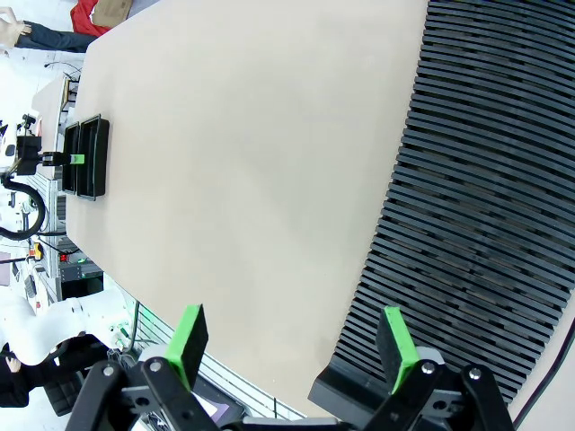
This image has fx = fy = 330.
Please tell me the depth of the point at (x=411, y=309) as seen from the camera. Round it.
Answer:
25 cm.
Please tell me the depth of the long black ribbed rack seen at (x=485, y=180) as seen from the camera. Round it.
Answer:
22 cm.
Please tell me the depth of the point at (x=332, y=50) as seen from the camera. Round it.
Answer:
30 cm.
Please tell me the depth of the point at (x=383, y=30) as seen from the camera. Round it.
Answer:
27 cm.
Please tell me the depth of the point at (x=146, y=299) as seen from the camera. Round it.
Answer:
55 cm.
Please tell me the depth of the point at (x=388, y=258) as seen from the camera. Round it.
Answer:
26 cm.
